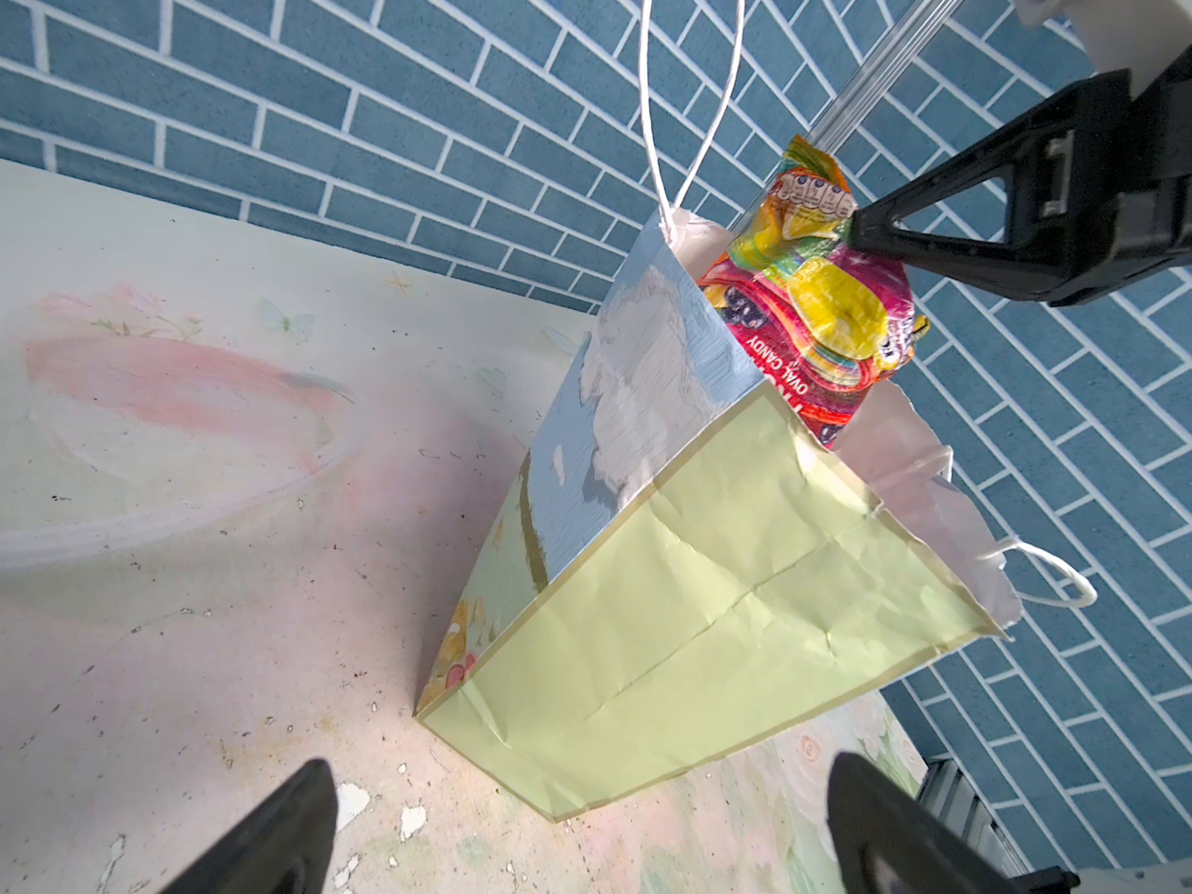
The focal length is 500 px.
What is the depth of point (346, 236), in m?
0.52
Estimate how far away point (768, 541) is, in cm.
16.7
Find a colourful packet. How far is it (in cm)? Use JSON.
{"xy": [815, 305], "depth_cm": 22.0}
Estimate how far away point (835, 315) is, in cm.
22.0
